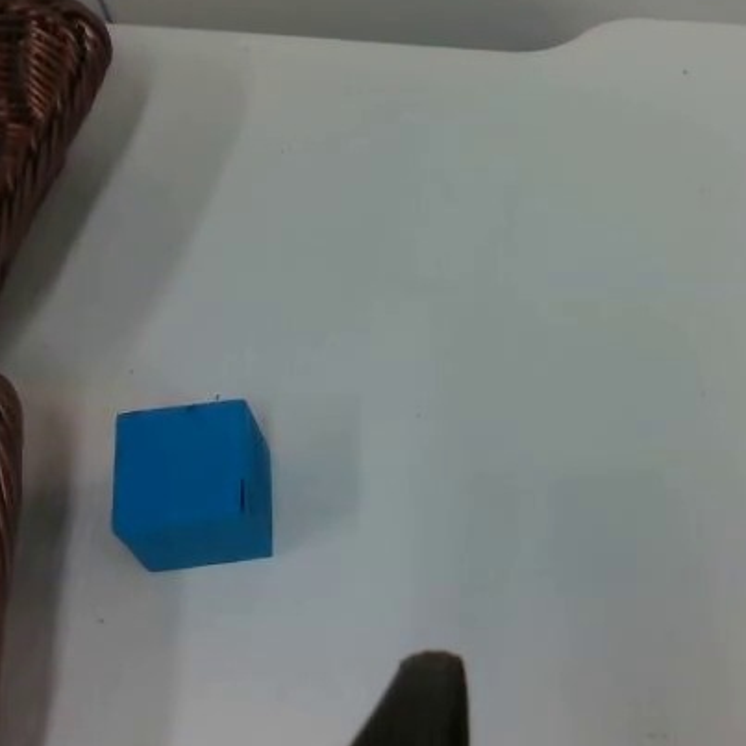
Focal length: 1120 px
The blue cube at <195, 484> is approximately 6.7 centimetres in width.
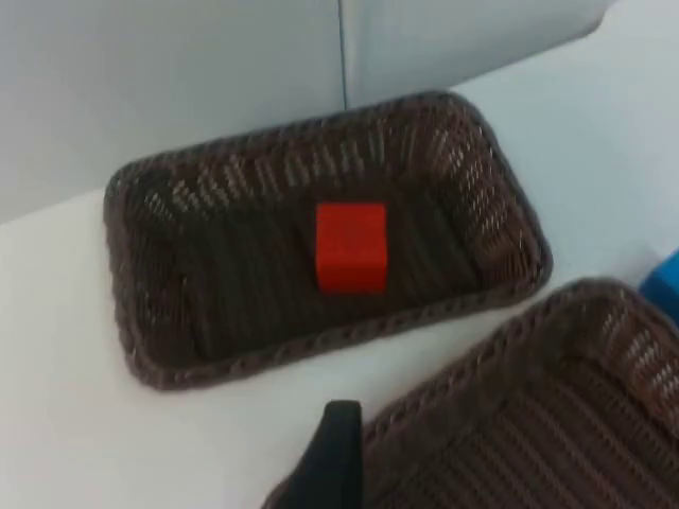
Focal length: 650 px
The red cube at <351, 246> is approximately 5.0 centimetres in width.
